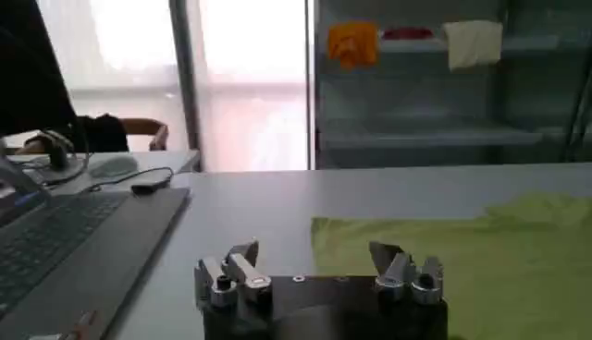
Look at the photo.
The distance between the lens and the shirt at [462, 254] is 379 mm.
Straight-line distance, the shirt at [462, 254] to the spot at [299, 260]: 204 mm.
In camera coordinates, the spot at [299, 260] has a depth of 380 mm.
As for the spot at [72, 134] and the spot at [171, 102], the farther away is the spot at [171, 102].
